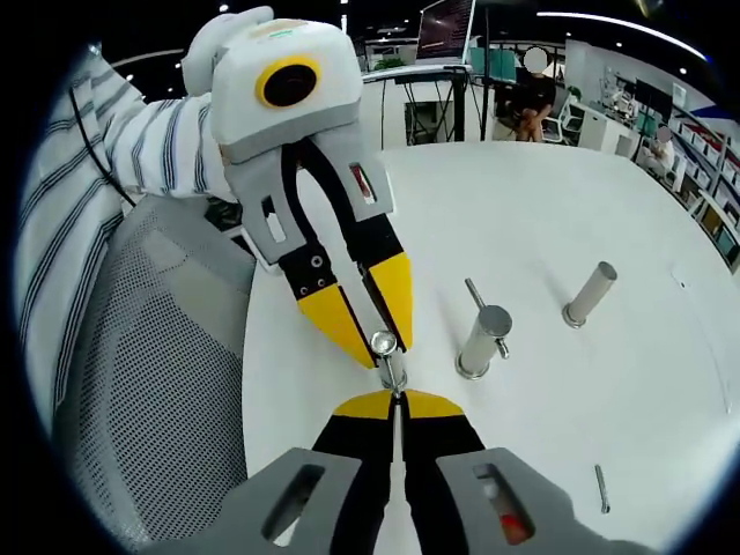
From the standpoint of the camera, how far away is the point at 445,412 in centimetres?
8.4

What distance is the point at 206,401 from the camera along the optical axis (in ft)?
0.500

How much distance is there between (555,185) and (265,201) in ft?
1.384

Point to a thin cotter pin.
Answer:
(397,383)

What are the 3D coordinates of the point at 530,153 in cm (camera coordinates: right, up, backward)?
(31.1, 28.0, -40.7)

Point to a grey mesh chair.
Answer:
[149, 348]

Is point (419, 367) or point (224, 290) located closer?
point (419, 367)

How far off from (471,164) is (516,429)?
38.9cm

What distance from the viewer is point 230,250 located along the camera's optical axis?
24.5 cm

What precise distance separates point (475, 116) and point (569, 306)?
6.509 ft

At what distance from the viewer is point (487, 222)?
26.3 centimetres

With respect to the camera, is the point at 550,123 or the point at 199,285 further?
the point at 550,123

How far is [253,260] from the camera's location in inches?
10.63

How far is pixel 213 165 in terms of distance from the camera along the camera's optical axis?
149mm

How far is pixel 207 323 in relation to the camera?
0.191 meters

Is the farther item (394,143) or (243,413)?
(394,143)

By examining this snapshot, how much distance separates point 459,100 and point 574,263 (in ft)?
2.093

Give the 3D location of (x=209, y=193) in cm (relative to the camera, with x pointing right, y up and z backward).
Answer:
(-15.8, 8.0, -16.8)

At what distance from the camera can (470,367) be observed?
14.9 cm
